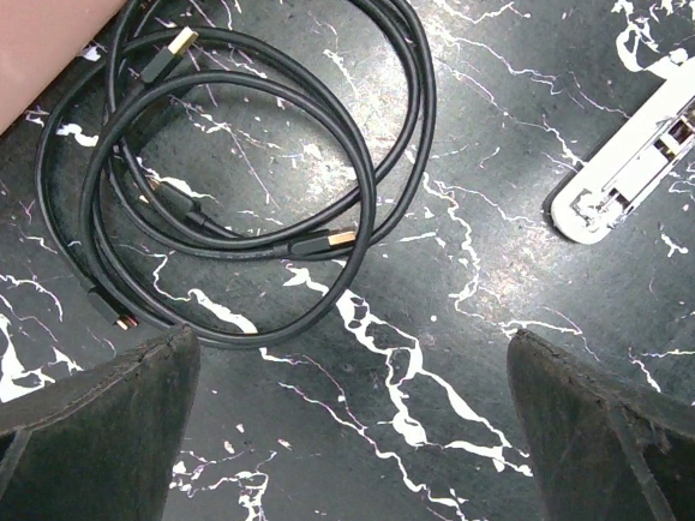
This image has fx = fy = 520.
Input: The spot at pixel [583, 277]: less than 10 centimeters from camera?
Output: no
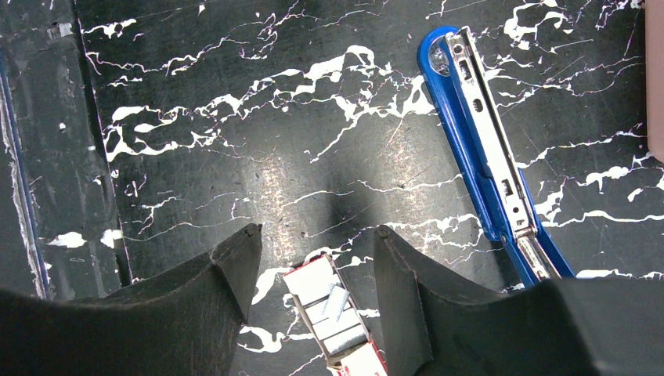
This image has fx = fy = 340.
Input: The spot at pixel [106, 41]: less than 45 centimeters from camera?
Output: yes
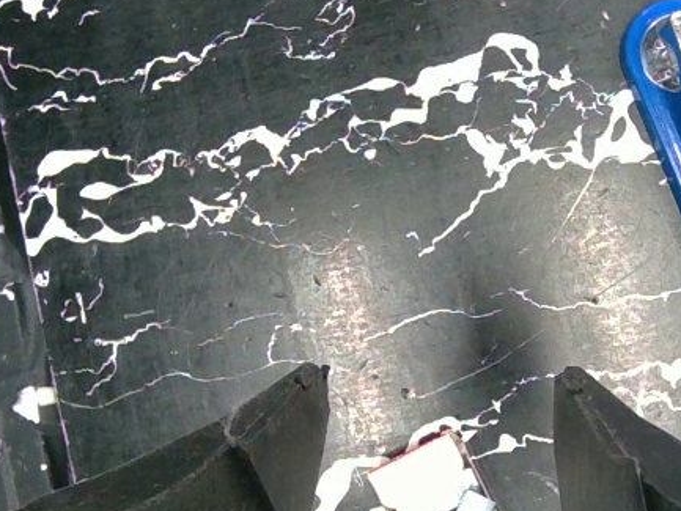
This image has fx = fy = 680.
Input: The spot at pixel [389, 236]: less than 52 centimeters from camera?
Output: yes
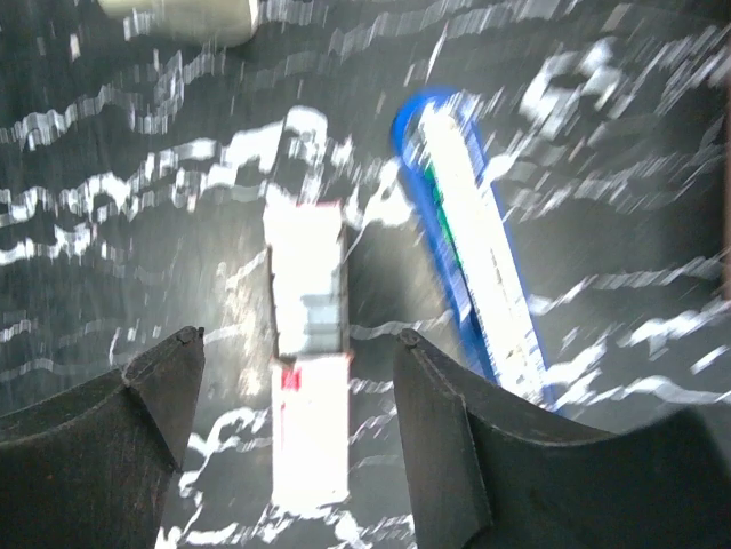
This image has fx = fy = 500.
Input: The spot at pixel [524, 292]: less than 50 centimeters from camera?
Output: yes
